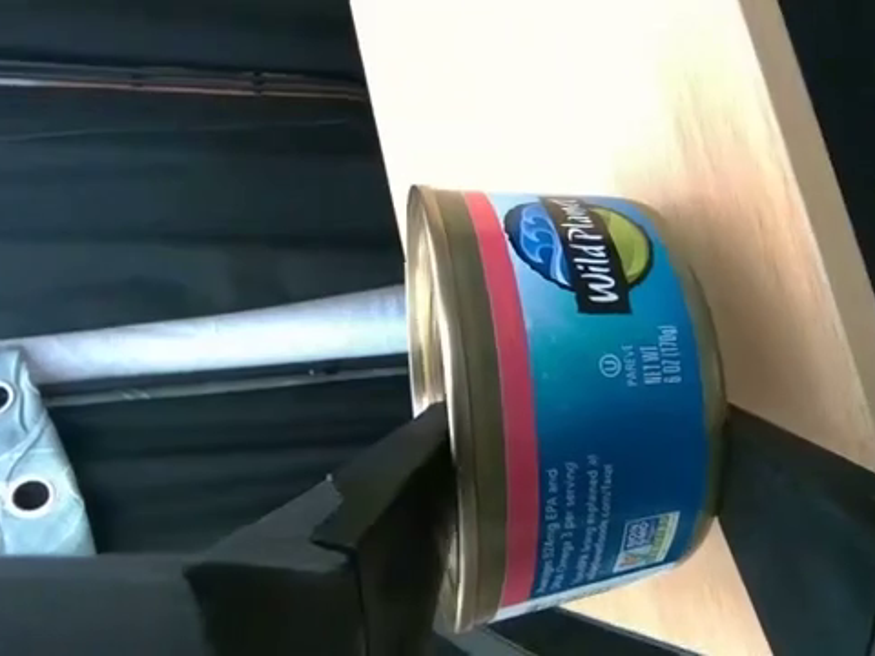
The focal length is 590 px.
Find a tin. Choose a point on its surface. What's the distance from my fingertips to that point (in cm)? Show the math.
Where the fingertips would meet: at (582, 438), depth: about 11.0 cm
Tin: at (566, 345), depth: about 8.7 cm
Ahead = object depth - fingertip depth = 8.7 - 11.0 = -2.3 cm
Right of the fingertips: about -0.5 cm
Down from the fingertips: about -1.8 cm
Distance = sqrt(ahead^2 + right^2 + down^2) = sqrt((-2.3)^2 + (-0.5)^2 + (-1.8)^2) = 3.0 cm
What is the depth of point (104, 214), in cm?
103.4
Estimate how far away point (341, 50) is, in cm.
143.6
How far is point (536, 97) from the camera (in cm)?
17.2
